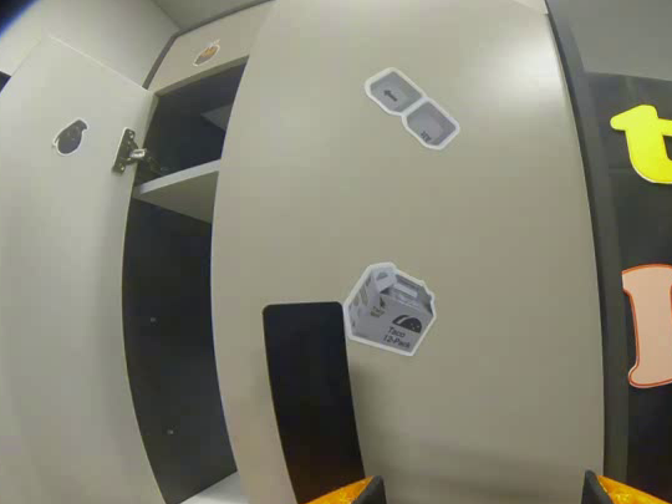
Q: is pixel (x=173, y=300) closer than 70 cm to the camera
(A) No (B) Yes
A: (B)
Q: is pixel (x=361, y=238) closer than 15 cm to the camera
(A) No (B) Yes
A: (A)
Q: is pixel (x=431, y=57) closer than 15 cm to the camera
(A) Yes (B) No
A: (B)
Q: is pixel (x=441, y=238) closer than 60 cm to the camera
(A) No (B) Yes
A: (B)
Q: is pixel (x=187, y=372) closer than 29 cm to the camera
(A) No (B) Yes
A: (A)
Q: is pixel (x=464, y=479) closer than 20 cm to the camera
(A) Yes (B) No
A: (B)
